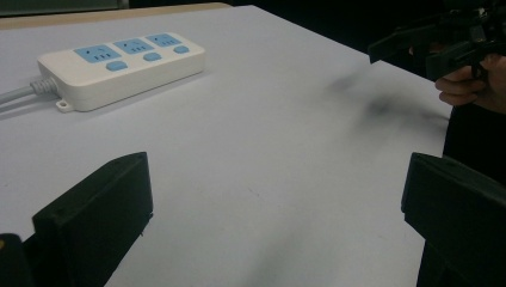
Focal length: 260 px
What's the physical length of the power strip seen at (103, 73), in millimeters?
160 millimeters
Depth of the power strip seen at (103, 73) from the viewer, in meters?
0.244 meters
